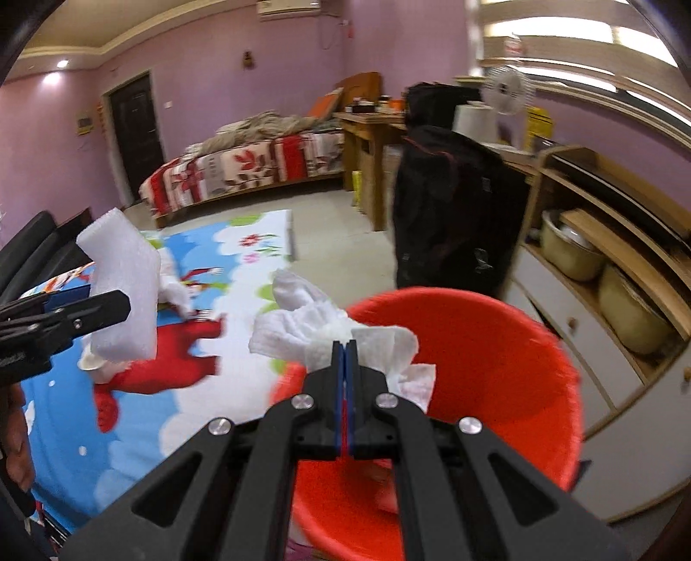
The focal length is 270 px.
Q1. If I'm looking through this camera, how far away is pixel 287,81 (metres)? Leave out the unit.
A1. 2.7

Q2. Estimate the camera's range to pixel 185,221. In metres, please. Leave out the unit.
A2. 2.1

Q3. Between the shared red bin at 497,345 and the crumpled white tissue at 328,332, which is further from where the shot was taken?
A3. shared red bin

